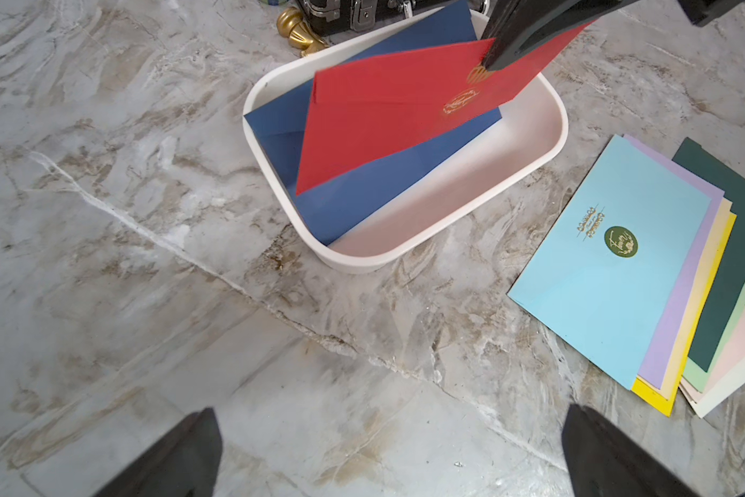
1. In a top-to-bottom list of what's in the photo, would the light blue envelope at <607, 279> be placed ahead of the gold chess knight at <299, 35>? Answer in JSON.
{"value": "no"}
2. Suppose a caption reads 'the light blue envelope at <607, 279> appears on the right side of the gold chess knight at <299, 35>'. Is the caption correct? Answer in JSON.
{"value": "yes"}
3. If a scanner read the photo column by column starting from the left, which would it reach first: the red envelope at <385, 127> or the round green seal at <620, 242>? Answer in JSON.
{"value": "the red envelope"}
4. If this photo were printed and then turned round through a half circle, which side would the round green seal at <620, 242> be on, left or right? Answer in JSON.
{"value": "left"}
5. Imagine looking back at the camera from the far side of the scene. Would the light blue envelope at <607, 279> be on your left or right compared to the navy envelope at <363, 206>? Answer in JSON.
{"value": "left"}
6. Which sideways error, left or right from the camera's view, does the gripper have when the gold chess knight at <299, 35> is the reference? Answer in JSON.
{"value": "right"}
